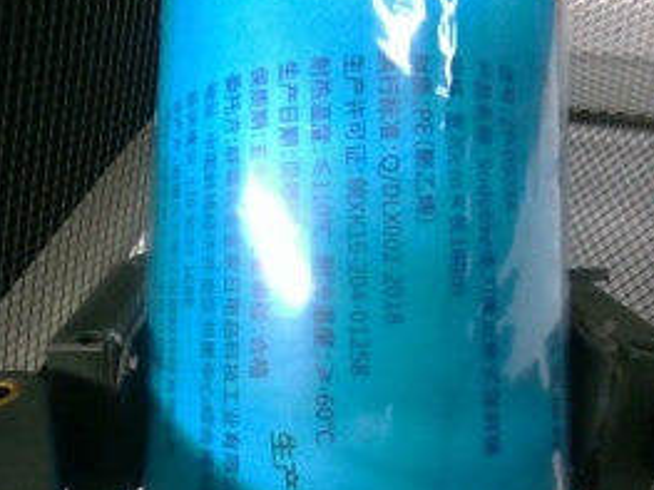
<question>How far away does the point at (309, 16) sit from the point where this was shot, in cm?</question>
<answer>5.9cm.</answer>
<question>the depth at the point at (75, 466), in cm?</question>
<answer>6.6cm.</answer>
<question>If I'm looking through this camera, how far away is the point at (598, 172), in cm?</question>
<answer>21.7cm.</answer>
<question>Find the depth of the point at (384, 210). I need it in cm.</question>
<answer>5.7cm.</answer>
